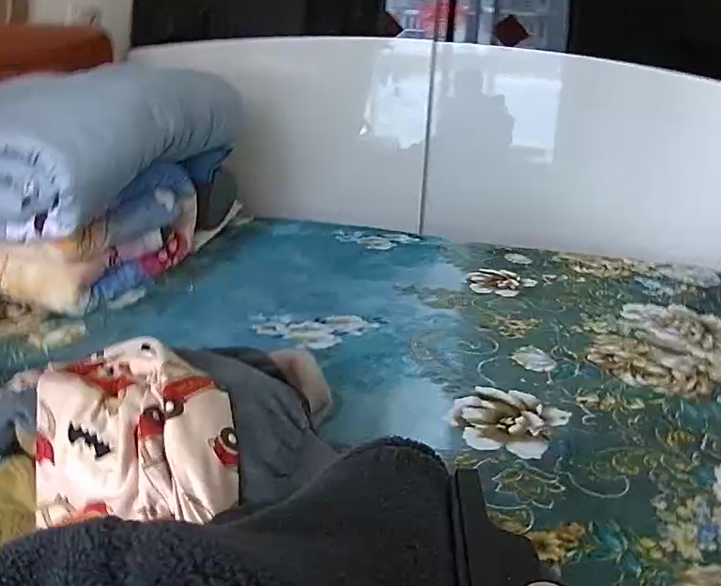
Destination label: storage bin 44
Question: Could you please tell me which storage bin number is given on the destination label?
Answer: Bin 44

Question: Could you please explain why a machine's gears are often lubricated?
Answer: Lubrication reduces friction and wear between the gear teeth and helps carry heat away.

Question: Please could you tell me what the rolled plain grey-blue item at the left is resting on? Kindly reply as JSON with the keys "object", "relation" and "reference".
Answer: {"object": "rolled grey-blue item", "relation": "on", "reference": "folded colourful bedding"}

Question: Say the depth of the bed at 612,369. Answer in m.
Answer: About 0.84 meters

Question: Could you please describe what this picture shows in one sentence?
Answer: A bed with a teal floral cover holds a stack of folded bedding and a pile of dark and patterned fabric, with a glossy white board along its far side.

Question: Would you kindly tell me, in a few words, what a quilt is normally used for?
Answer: Keeping warm while sleeping

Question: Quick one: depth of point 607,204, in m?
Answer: About 1.66 meters

